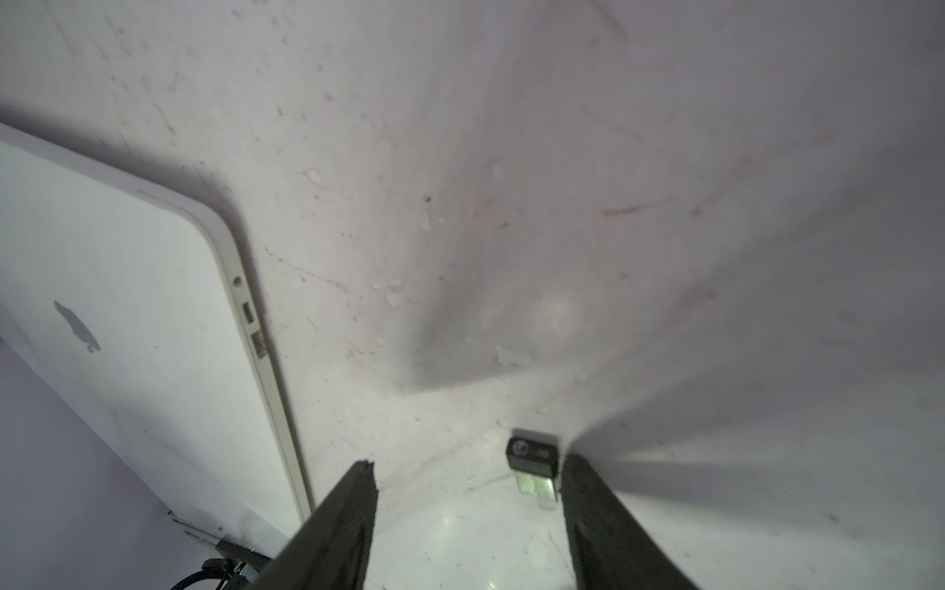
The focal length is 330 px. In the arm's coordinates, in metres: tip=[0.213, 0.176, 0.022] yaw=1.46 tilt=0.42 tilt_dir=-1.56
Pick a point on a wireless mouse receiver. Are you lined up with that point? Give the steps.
Wireless mouse receiver: pixel (531, 454)
Spot straight below the gripper: (485, 437)
Gap right in the image ≈ 0.015 m
Gap up in the image ≈ 0.005 m (measured in the arm's xy plane; from this camera angle, the point appears below the landing spot)
Image right, in the arm's axes = (cos(yaw), sin(yaw)) = (cos(1.46), sin(1.46)) = (0.111, 0.994)
Image up, in the arm's axes = (-sin(yaw), cos(yaw)) = (-0.994, 0.111)
Move = gap right × image right + gap up × image up = 0.015 × (0.111, 0.994) + 0.005 × (-0.994, 0.111) = (-0.003, 0.015) m
Target = tip + move = (0.213, 0.176) + (-0.003, 0.015) = (0.210, 0.191) m
Distance to move = √((-0.003)² + 0.015²) = 0.015 m
Lined up (within 0.02 m)? 0.015 < 0.02, so yes
